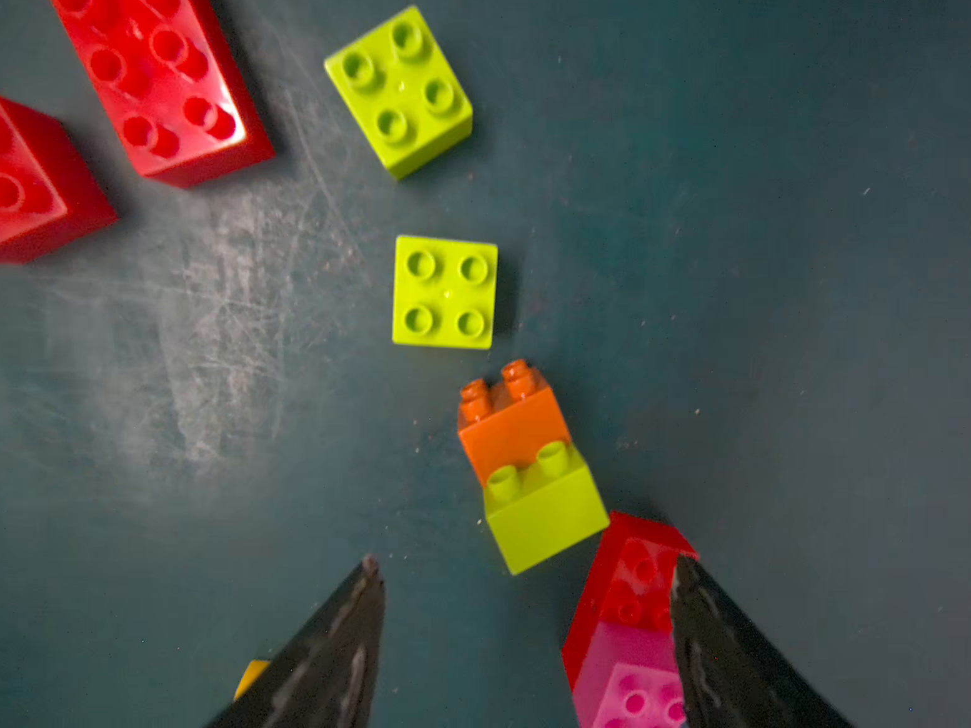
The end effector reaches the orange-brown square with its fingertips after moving zero centimetres left, one centimetre up and four centimetres forward.
